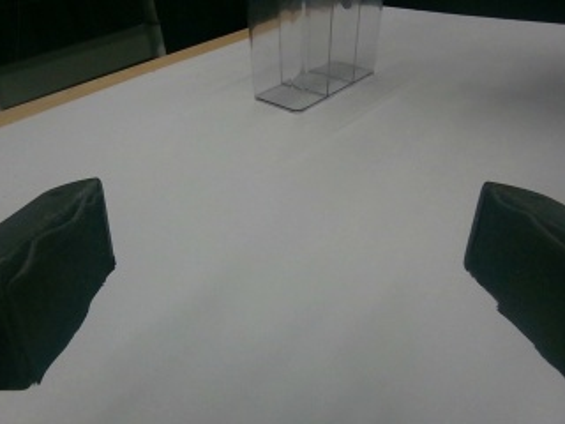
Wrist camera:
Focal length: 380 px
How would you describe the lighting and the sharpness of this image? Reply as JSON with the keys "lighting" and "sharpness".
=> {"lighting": "dim", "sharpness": "slightly soft and grainy"}
Which has the larger depth value, the surface at (x=316, y=182) or the surface at (x=235, y=85)? Reply in plain English.
=> The surface at (x=235, y=85) is farther.
Which sits further from the lens, the organizer at (x=316, y=48) or the surface at (x=525, y=37)? Reply in plain English.
=> The surface at (x=525, y=37) is further away.
Which is further off, the surface at (x=292, y=57) or the surface at (x=461, y=378)? Reply in plain English.
=> The surface at (x=292, y=57) is further away.
Which is closest to the camera between the surface at (x=87, y=143) and the surface at (x=76, y=78)? Reply in plain English.
=> The surface at (x=87, y=143) is closer.
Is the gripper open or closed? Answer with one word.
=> Open
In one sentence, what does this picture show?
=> A clear plastic container with dividers stands on a white tabletop, seen between the two dark fingers of a gripper.
